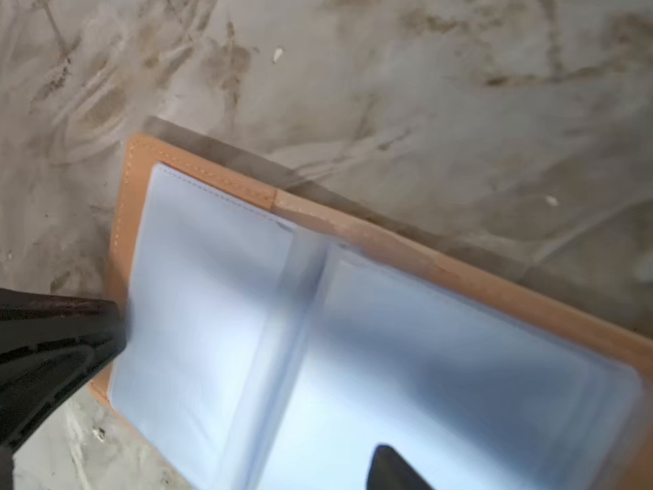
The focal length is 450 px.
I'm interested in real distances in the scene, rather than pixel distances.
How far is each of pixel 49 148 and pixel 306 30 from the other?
0.117 meters

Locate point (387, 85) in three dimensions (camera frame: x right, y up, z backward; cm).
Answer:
(1.4, 3.9, -12.5)

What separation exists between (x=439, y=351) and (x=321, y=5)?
0.293 feet

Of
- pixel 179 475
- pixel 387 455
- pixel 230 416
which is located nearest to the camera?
pixel 387 455

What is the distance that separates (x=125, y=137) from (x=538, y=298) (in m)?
0.131

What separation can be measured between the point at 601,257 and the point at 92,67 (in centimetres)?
16.1

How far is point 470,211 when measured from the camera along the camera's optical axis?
12.4cm

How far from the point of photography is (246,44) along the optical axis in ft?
0.442

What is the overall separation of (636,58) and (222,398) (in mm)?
127

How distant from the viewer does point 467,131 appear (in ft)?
0.399

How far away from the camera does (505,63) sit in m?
0.117

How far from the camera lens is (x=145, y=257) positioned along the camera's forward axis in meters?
0.146

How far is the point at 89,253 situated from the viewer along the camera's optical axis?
0.545ft

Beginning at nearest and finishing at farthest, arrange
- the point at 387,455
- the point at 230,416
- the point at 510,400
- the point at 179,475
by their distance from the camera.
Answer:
the point at 387,455 < the point at 510,400 < the point at 230,416 < the point at 179,475

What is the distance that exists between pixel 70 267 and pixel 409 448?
0.450ft

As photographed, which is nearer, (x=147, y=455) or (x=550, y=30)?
(x=550, y=30)

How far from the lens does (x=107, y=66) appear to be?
0.152 m

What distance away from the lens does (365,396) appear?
0.128 meters

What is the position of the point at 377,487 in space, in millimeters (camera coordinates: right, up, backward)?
(8, -45, -101)

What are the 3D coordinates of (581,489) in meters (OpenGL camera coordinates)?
(0.051, -0.048, -0.120)

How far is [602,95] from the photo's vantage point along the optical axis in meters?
0.114

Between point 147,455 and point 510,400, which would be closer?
point 510,400

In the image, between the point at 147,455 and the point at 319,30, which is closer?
the point at 319,30
